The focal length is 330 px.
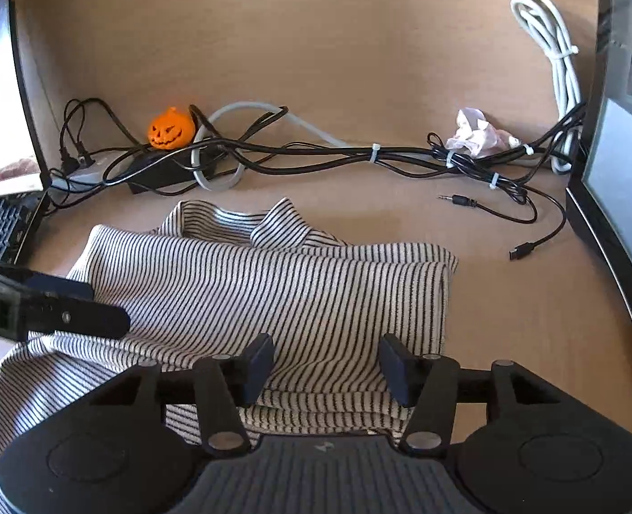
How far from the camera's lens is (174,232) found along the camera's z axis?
24.5 cm

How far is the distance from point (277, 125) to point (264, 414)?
277 mm

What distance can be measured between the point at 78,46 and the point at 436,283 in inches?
21.15

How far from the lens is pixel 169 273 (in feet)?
0.692

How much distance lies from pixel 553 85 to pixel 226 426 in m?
0.373

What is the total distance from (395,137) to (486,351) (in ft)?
0.802

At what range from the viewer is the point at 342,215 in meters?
0.284

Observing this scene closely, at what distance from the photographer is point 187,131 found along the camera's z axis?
1.181ft

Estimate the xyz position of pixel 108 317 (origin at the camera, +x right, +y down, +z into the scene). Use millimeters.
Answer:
(-105, 30, 145)

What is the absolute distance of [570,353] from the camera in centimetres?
16.3

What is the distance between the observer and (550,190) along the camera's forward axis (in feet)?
0.884

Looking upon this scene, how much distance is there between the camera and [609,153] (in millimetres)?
183

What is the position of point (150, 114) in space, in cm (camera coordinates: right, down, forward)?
(-22.1, -18.9, 38.4)

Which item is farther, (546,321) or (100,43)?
(100,43)

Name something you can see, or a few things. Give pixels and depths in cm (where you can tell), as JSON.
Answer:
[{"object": "desk", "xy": [321, 47], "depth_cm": 29.4}, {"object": "pumpkin", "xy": [172, 128], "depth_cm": 34.8}, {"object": "crumpled tissue", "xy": [479, 134], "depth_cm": 27.6}, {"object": "monitor", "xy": [626, 183]}, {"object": "collar", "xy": [240, 223], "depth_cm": 25.3}]

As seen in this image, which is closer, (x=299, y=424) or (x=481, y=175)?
(x=299, y=424)

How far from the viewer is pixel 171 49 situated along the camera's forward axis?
318 millimetres

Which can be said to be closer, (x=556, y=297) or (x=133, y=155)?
(x=556, y=297)
